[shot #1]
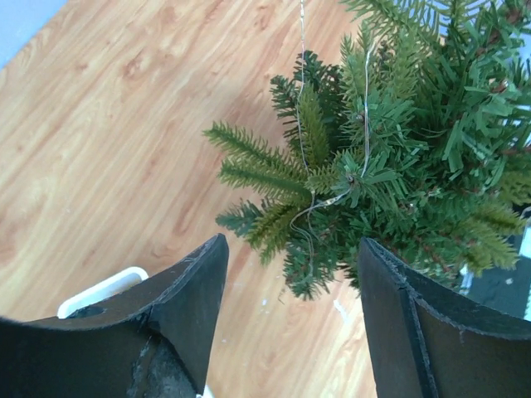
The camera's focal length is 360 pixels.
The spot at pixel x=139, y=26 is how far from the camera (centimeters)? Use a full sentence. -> The spot at pixel x=139, y=26 has a depth from the camera of 59.3 cm.
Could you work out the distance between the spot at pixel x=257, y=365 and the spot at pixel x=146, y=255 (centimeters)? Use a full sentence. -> The spot at pixel x=257, y=365 and the spot at pixel x=146, y=255 are 20.3 cm apart.
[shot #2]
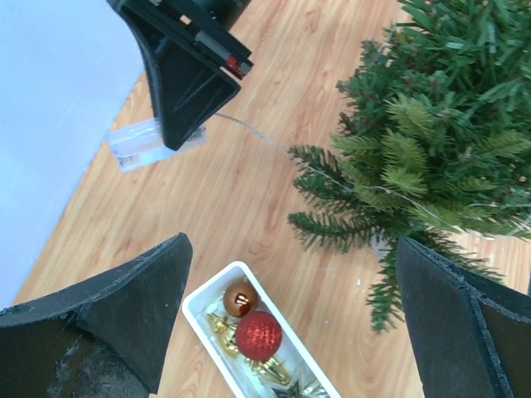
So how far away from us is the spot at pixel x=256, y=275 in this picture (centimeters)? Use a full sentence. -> The camera sees the spot at pixel x=256, y=275 at a depth of 52.2 cm.
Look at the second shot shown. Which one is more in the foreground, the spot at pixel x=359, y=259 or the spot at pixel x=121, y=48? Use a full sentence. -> Between the spot at pixel x=359, y=259 and the spot at pixel x=121, y=48, the one more in the foreground is the spot at pixel x=359, y=259.
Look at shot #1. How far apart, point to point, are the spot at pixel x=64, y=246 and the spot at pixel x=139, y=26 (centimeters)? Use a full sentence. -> The direct distance between the spot at pixel x=64, y=246 and the spot at pixel x=139, y=26 works out to 36.2 cm.
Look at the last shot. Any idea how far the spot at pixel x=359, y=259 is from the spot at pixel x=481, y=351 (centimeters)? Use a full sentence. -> A straight line from the spot at pixel x=359, y=259 to the spot at pixel x=481, y=351 would be 43.2 cm long.
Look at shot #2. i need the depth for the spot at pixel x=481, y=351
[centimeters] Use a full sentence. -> The depth at the spot at pixel x=481, y=351 is 7.9 cm.
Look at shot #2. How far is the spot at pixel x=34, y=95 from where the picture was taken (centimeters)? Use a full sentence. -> Looking through the camera, the spot at pixel x=34, y=95 is about 52.2 cm away.
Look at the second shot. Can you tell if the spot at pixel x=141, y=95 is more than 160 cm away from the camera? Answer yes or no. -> no
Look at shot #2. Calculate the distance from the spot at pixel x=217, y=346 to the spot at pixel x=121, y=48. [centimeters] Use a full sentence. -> As the crow flies, the spot at pixel x=217, y=346 to the spot at pixel x=121, y=48 is 51.6 cm.
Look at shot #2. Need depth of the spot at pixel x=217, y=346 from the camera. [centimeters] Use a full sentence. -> The spot at pixel x=217, y=346 has a depth from the camera of 45.6 cm.
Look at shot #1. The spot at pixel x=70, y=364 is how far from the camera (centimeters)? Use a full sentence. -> Looking through the camera, the spot at pixel x=70, y=364 is about 5.0 cm away.
